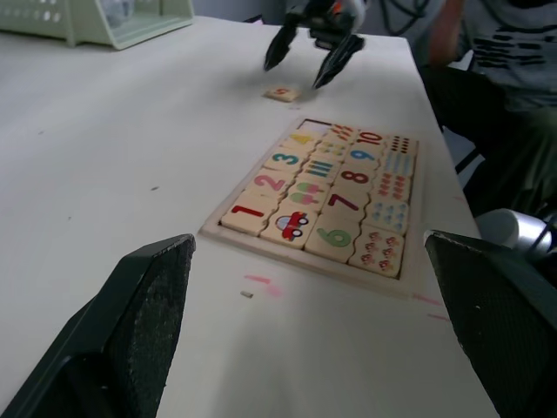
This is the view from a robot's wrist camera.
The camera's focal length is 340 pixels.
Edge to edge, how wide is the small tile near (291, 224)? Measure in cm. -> 2.7
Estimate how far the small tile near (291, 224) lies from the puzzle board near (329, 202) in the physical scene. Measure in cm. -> 3.7
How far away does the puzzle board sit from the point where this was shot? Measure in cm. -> 23.8
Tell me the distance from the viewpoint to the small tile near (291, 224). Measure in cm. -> 21.8
